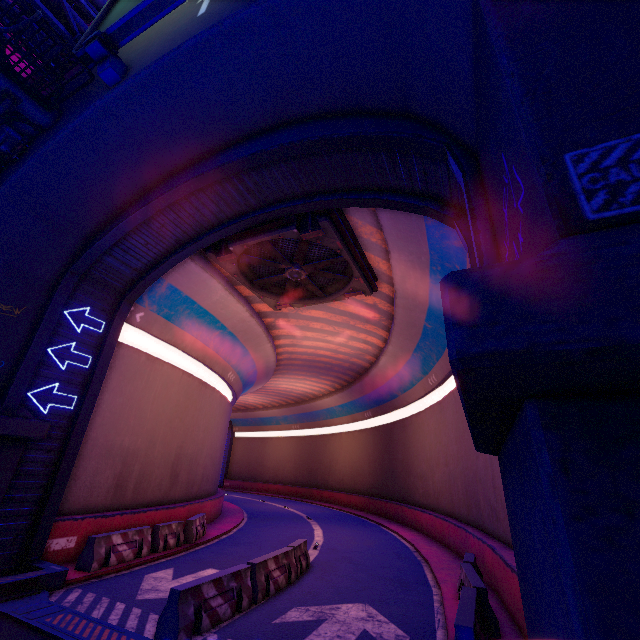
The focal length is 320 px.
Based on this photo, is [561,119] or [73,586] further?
[73,586]

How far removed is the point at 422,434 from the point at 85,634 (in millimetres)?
20565

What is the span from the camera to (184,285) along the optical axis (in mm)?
14531

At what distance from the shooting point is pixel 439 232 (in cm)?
990

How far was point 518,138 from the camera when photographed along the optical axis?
8.91 ft

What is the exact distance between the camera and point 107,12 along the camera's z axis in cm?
999

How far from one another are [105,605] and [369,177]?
12.9 meters

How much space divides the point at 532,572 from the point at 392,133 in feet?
24.6

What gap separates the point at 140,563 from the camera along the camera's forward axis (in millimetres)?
11000

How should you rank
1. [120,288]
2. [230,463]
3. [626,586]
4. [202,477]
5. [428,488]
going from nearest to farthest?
1. [626,586]
2. [120,288]
3. [202,477]
4. [428,488]
5. [230,463]

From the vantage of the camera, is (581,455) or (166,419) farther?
(166,419)

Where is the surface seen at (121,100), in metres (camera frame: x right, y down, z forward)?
(-5.39, -5.96, 8.69)

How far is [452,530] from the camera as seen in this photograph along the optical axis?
50.9 feet

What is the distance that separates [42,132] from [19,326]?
6.07 m

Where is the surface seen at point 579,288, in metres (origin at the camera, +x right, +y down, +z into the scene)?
(0.99, -0.12, 1.23)

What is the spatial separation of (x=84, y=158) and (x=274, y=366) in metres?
19.5

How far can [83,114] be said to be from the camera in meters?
8.85

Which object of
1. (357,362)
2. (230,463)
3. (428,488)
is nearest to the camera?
(428,488)

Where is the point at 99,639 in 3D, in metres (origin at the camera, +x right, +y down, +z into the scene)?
(-4.28, 6.20, 6.21)

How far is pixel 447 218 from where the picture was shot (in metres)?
8.08

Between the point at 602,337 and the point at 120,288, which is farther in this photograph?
the point at 120,288

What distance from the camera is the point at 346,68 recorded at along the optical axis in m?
6.86

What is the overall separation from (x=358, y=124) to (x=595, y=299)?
7874 mm
